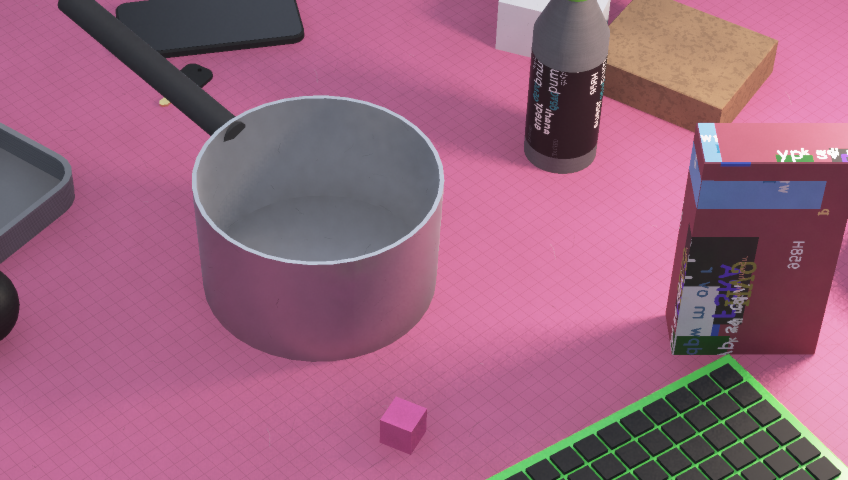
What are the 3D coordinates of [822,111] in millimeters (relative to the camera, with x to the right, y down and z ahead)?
(312, -101, 1509)

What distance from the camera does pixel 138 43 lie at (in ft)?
4.494

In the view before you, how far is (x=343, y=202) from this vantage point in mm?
1415

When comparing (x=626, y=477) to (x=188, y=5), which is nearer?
(x=626, y=477)

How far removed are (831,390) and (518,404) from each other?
0.697 ft

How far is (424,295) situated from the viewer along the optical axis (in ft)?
4.346

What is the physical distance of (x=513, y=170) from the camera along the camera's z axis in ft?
4.759

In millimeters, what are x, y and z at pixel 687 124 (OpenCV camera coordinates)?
(203, -89, 1485)

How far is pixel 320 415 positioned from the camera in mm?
1272

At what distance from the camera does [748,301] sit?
1.283 m

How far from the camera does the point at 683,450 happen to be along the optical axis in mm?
1237

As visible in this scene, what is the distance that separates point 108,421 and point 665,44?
1.775ft

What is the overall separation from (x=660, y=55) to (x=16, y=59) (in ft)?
1.669

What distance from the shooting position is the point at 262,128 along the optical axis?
1.361 metres

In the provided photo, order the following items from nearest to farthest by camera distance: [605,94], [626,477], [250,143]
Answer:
[626,477], [250,143], [605,94]

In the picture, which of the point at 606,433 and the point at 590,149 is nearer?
the point at 606,433

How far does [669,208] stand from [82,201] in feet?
1.418
